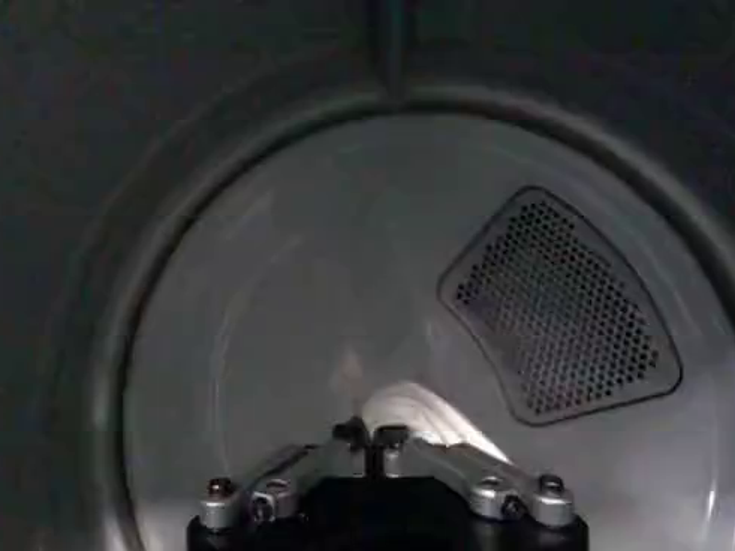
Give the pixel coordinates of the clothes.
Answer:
[421, 412]

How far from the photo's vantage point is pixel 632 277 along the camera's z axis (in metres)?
0.51

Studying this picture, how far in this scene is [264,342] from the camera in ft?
1.77

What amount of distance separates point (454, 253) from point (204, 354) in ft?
0.97

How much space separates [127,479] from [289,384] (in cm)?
19.1

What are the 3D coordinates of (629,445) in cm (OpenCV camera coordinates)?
(25.5, 16.6, 49.2)

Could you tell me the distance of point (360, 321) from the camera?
1.794ft

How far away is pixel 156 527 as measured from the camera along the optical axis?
18.90 inches

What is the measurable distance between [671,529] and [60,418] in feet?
1.92

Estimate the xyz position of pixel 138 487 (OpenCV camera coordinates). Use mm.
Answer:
(-236, 218, 491)

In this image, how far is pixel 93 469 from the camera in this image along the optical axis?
0.47 m

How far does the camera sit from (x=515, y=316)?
528 millimetres

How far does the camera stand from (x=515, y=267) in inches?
21.03

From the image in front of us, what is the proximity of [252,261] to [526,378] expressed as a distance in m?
0.32

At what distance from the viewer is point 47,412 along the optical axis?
0.44 m
